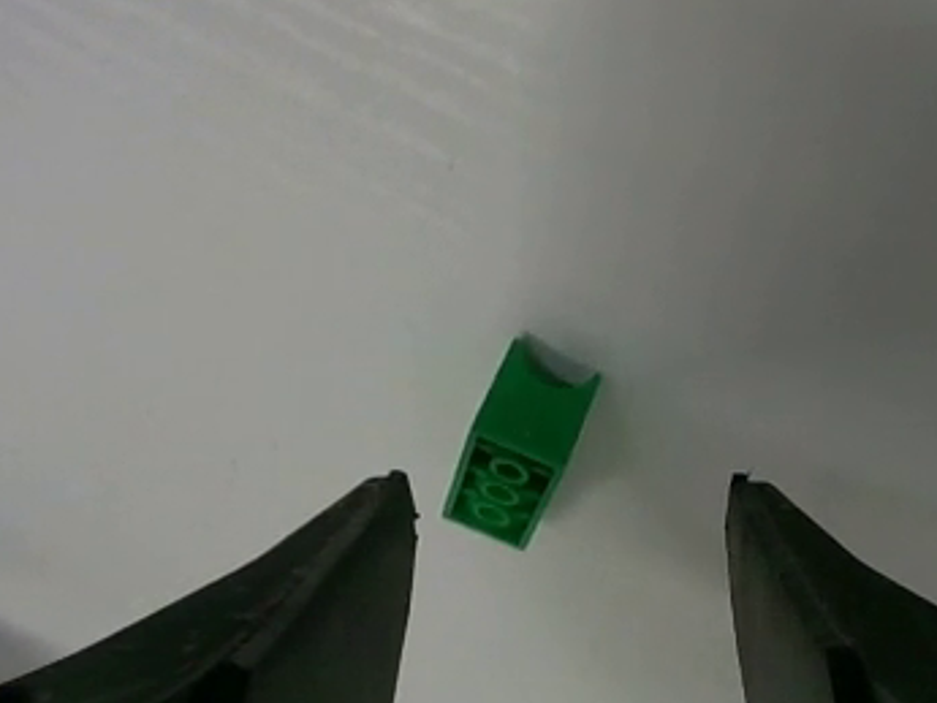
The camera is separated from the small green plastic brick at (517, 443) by 16.0cm.
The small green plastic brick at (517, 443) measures 1.6cm across.
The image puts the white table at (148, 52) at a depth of 15.8cm.
